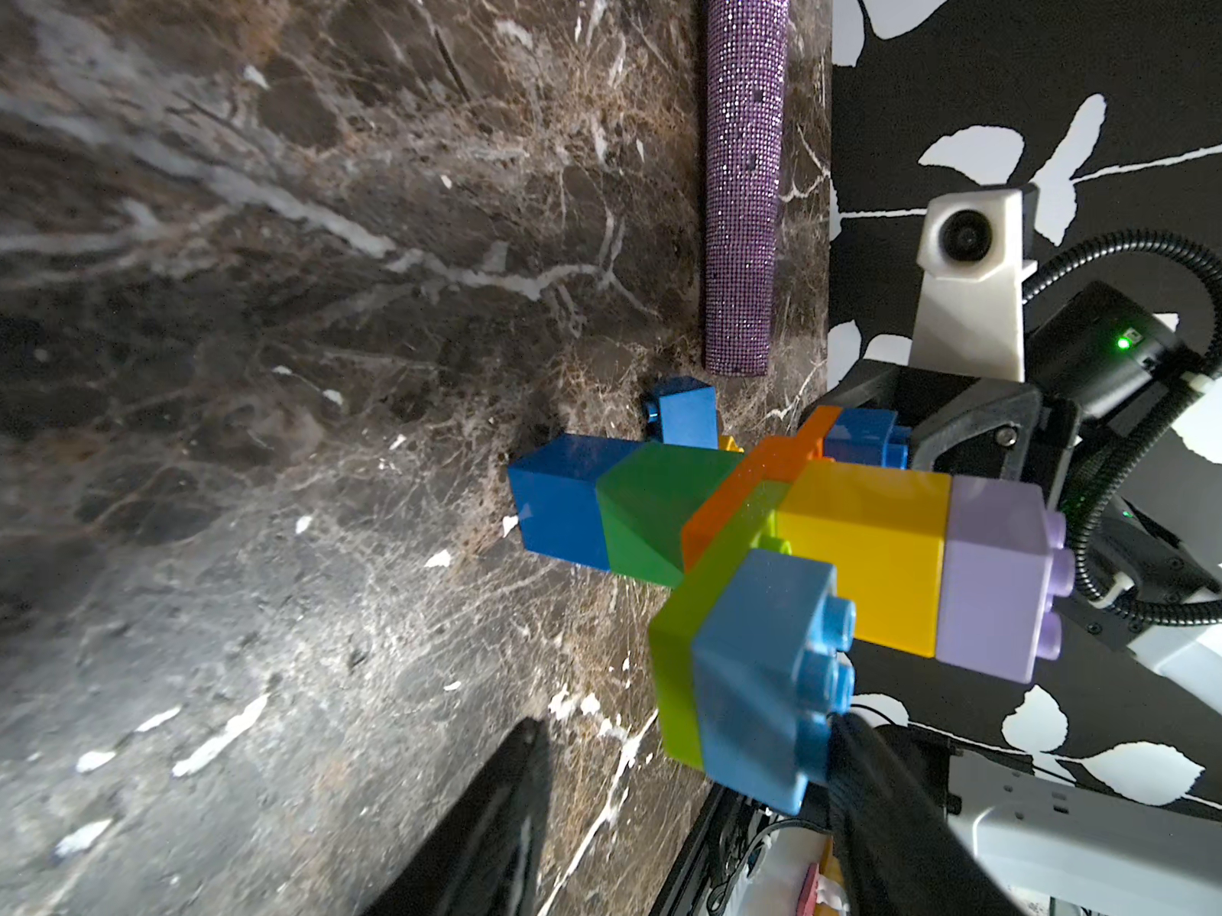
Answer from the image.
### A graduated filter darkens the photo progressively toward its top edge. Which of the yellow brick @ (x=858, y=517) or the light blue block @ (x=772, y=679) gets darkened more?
the yellow brick

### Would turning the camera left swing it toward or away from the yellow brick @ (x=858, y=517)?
away from

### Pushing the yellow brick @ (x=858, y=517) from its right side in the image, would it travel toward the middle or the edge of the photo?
the middle

